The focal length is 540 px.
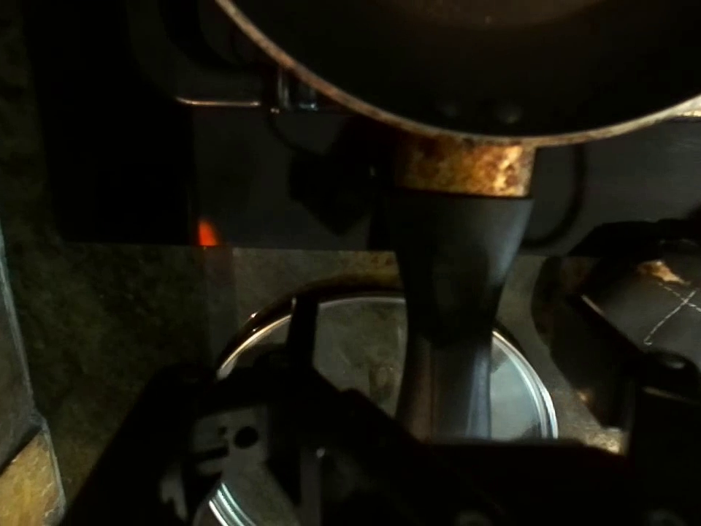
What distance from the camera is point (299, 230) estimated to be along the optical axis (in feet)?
0.81

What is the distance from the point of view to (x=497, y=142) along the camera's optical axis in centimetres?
14.1

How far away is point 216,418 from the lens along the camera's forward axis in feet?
0.36

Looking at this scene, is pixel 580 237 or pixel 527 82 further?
pixel 580 237

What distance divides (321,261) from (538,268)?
0.10 m

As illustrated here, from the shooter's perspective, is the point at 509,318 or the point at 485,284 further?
the point at 509,318

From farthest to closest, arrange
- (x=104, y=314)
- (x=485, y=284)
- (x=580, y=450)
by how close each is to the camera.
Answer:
(x=104, y=314)
(x=485, y=284)
(x=580, y=450)

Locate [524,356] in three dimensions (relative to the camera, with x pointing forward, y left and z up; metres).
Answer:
(0.267, -0.086, -0.046)

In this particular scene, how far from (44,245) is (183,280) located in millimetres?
67

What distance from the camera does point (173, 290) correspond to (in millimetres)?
264

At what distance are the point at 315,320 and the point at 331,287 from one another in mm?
120

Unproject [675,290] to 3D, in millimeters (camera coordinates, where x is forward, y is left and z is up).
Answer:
(224, -133, -11)

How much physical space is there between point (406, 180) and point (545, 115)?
0.04 meters

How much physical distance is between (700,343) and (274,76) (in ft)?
0.68

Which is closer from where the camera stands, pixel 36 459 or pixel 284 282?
pixel 284 282

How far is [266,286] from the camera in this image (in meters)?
0.26

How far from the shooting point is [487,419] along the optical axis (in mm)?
158

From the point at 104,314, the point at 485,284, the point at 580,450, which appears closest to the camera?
the point at 580,450

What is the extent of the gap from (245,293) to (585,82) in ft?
0.57

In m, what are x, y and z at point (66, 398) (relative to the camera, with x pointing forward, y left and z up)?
(0.288, 0.155, -0.074)

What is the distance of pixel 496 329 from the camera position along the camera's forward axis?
27.1 cm

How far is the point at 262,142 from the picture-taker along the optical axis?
234 millimetres

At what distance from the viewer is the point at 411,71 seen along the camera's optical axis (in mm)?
158
